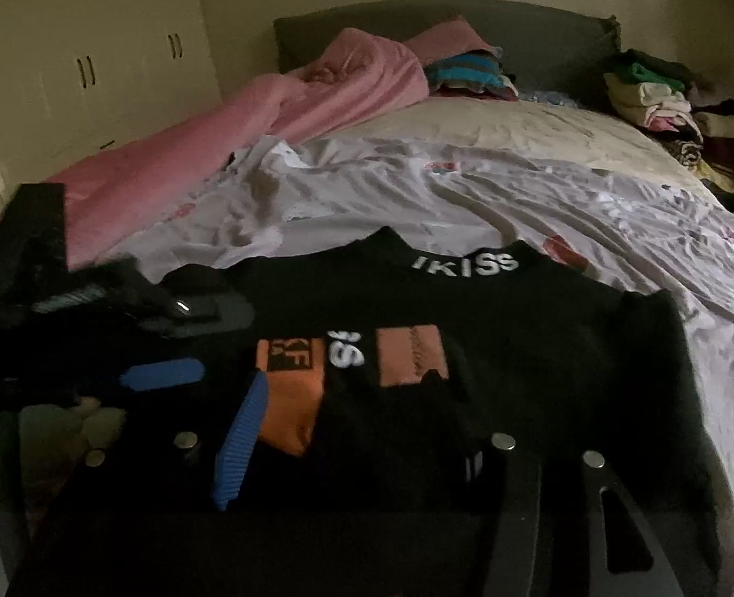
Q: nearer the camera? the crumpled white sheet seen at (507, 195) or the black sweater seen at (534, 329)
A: the black sweater
